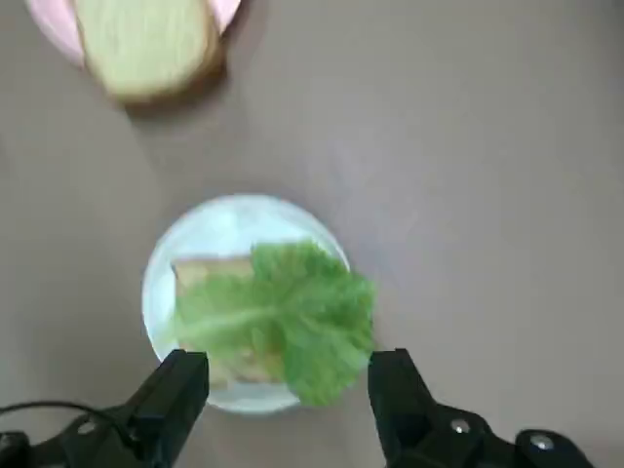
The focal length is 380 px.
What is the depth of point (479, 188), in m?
0.332
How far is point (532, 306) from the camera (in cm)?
33.3
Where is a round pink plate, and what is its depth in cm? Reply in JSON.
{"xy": [53, 15], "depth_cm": 33.1}
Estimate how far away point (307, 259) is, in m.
0.315
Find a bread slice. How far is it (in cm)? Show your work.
Pixel: (148, 48)
Opposite edges: (85, 52), (220, 52)
Apparent size = 220 - 85 = 135 px
True size ≈ 10.9 cm
Distance from the camera = focal length * true size / apparent size = 380 * 10.9 / 135 = 30.7 cm
